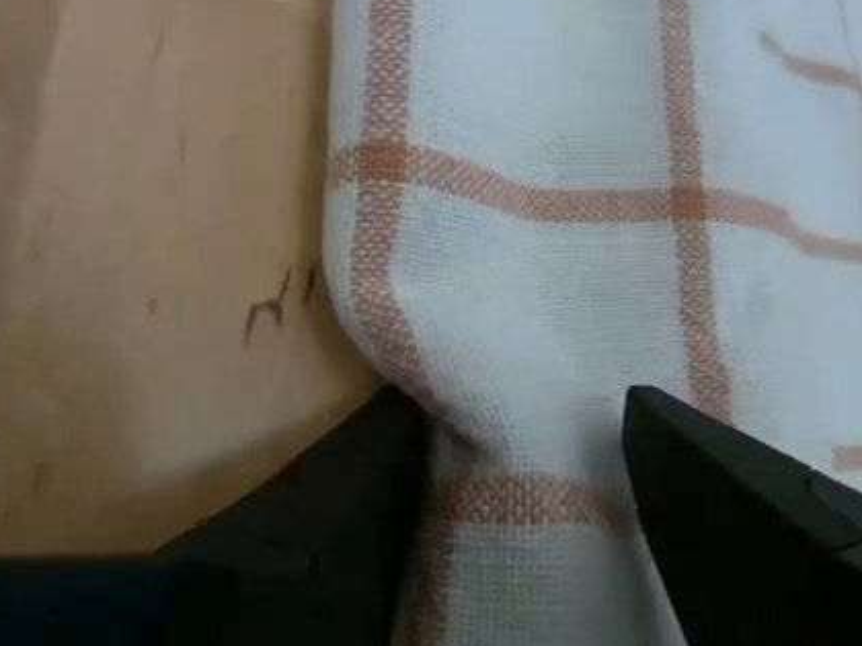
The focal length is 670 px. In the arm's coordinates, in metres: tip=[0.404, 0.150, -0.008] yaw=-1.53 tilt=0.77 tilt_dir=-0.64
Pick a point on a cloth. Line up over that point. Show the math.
Cloth: pixel (678, 187)
Spot straight below the gripper: (532, 419)
Gap right in the image ≈ 0.028 m
Gap up in the image ≈ 0.043 m
Image right, in the arm's axes = (cos(yaw), sin(yaw)) = (cos(-1.53), sin(-1.53)) = (0.041, -0.999)
Image up, in the arm's axes = (-sin(yaw), cos(yaw)) = (0.999, 0.041)
Move = gap right * image right + gap up * image up = 0.028 * (0.041, -0.999) + 0.043 * (0.999, 0.041) = (0.044, -0.026) m
Goal = tip + move = (0.404, 0.150) + (0.044, -0.026) = (0.448, 0.124) m
Distance to move = sqrt(0.044^2 + (-0.026)^2) = 0.051 m
Lined up already (within 0.02 m)? 0.051 >= 0.02, so no
